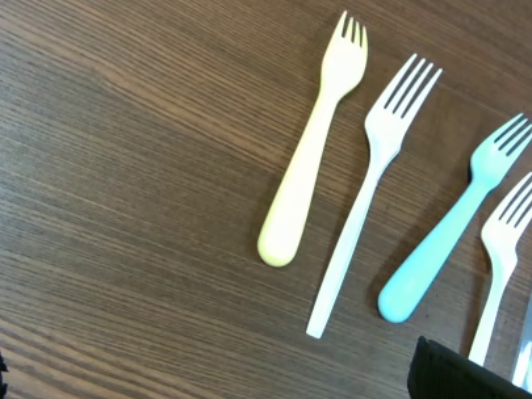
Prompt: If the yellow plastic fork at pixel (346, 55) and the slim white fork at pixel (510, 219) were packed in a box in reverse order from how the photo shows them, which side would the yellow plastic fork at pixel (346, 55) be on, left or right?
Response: Right

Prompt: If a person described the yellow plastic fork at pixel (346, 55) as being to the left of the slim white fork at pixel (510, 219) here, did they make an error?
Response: No

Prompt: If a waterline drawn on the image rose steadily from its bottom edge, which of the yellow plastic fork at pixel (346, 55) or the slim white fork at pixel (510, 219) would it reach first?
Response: The slim white fork

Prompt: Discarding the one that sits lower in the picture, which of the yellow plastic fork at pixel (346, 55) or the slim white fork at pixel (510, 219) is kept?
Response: The yellow plastic fork

